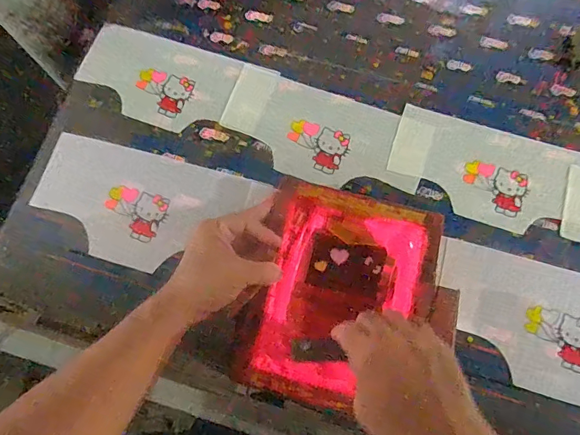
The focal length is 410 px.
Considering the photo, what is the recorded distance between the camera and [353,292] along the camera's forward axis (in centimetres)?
51.7

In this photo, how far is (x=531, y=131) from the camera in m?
0.56

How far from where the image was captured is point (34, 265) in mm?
541

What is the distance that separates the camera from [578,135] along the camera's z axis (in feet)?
1.85

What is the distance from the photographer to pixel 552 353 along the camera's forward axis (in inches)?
19.41

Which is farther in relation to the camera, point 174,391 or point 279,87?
point 279,87

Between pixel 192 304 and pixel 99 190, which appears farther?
pixel 99 190

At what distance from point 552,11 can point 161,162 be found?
0.62 meters

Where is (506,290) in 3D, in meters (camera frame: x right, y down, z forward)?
(0.268, 0.091, 0.514)

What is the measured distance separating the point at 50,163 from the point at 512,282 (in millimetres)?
628

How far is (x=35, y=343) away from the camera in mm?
521

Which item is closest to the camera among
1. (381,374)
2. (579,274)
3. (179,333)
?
(381,374)

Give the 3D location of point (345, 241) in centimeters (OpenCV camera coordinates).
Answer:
(7.1, 3.0, 52.8)

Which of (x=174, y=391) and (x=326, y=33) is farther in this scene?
(x=326, y=33)

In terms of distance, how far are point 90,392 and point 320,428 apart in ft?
0.76

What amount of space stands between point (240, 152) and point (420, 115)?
0.25 metres

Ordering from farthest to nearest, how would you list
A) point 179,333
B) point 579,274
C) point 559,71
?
point 559,71, point 579,274, point 179,333

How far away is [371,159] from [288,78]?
6.63 inches

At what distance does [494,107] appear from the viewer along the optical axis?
58.0 cm

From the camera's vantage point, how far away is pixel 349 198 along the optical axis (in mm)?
513

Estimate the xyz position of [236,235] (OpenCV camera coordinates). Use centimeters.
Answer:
(-6.0, 2.0, 46.3)

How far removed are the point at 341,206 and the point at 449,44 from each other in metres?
0.31

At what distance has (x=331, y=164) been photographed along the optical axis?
0.56m
